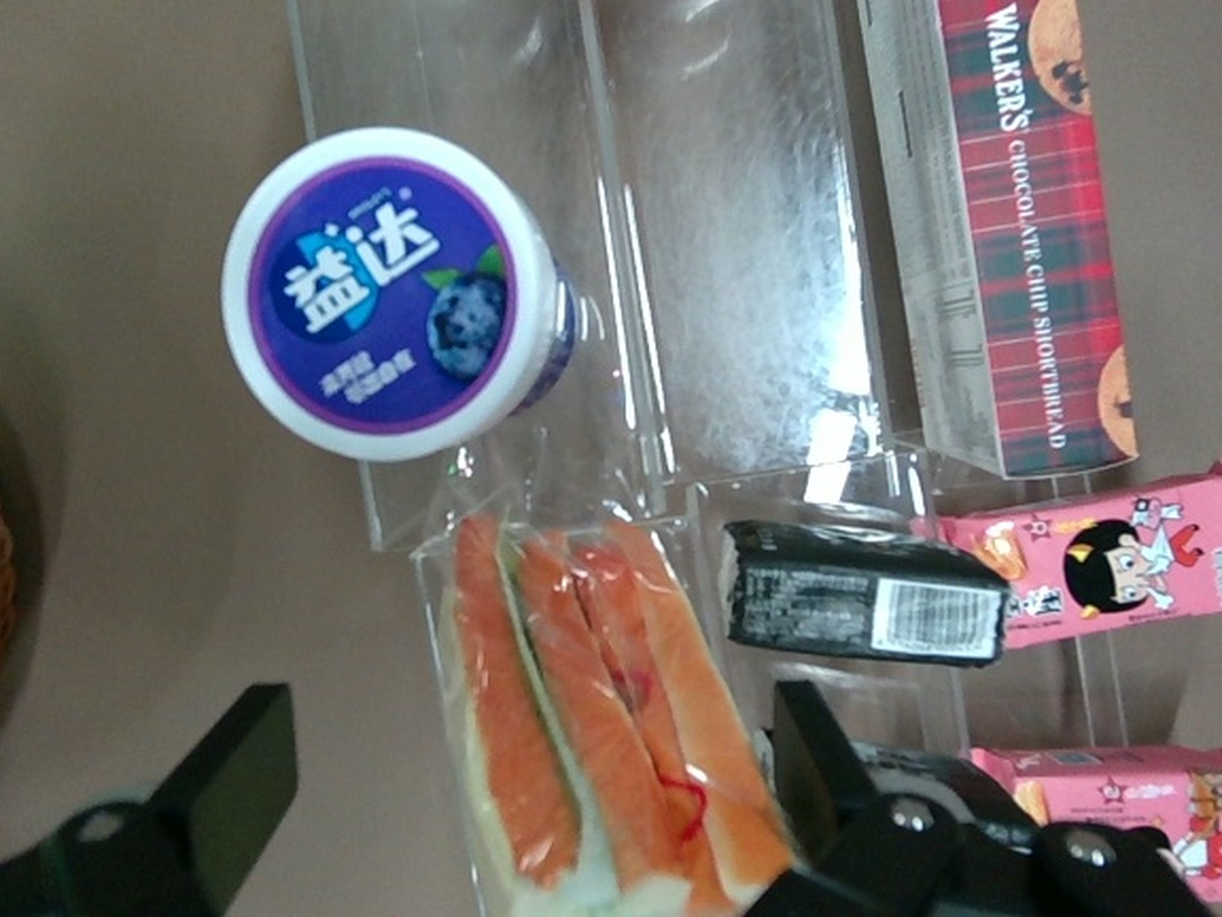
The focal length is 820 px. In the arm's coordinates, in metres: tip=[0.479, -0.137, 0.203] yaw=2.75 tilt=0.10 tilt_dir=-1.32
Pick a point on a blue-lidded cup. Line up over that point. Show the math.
Blue-lidded cup: pixel (389, 293)
Spot straight below the gripper: (541, 689)
Offset right in the image ≈ -0.021 m
Offset up in the image ≈ 0.074 m
Image right, in the arm's axes = (cos(yaw), sin(yaw)) = (cos(2.75), sin(2.75)) = (-0.924, 0.382)
Image up, in the arm's axes = (-sin(yaw), cos(yaw)) = (-0.382, -0.924)
Move = offset right × image right + offset up × image up = -0.021 × (-0.924, 0.382) + 0.074 × (-0.382, -0.924) = (-0.009, -0.076) m
New position = tip + move = (0.479, -0.137) + (-0.009, -0.076) = (0.470, -0.213) m
Distance to move = √((-0.009)² + (-0.076)²) = 0.077 m
Lined up before the move (within 0.02 m)? 0.077 ≥ 0.02, so no
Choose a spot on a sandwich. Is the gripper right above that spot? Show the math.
Sandwich: pixel (605, 718)
Spot straight below the gripper: (541, 689)
Offset right in the image ≈ 0.013 m
Offset up in the image ≈ 0.000 m
Image right, in the arm's axes = (cos(yaw), sin(yaw)) = (cos(2.75), sin(2.75)) = (-0.924, 0.382)
Image up, in the arm's axes = (-sin(yaw), cos(yaw)) = (-0.382, -0.924)
Move = offset right × image right + offset up × image up = 0.013 × (-0.924, 0.382) + 0.000 × (-0.382, -0.924) = (-0.012, 0.005) m
New position = tip + move = (0.479, -0.137) + (-0.012, 0.005) = (0.467, -0.132) m
Distance to move = √((-0.012)² + 0.005²) = 0.013 m
Lined up (within 0.02 m)? 0.013 < 0.02, so yes
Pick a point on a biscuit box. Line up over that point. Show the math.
Biscuit box: pixel (989, 153)
Spot straight below the gripper: (541, 689)
Offset right in the image ≈ 0.125 m
Offset up in the image ≈ 0.123 m
Image right, in the arm's axes = (cos(yaw), sin(yaw)) = (cos(2.75), sin(2.75)) = (-0.924, 0.382)
Image up, in the arm's axes = (-sin(yaw), cos(yaw)) = (-0.382, -0.924)
Move = offset right × image right + offset up × image up = 0.125 × (-0.924, 0.382) + 0.123 × (-0.382, -0.924) = (-0.162, -0.066) m
New position = tip + move = (0.479, -0.137) + (-0.162, -0.066) = (0.317, -0.203) m
Distance to move = √((-0.162)² + (-0.066)²) = 0.175 m
Lined up before the move (within 0.02 m)? 0.175 ≥ 0.02, so no
